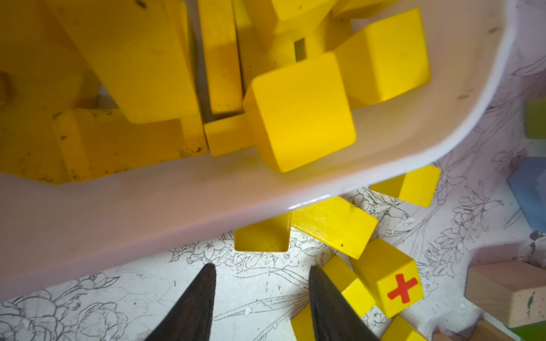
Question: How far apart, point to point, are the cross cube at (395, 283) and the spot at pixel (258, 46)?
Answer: 16 cm

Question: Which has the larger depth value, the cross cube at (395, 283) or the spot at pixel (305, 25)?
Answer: the cross cube at (395, 283)

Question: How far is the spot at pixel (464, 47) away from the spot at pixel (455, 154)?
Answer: 11 cm

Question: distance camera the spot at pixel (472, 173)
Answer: 16 cm

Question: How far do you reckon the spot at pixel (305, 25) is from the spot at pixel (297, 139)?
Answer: 6 cm

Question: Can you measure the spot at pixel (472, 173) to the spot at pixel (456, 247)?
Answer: 6 cm

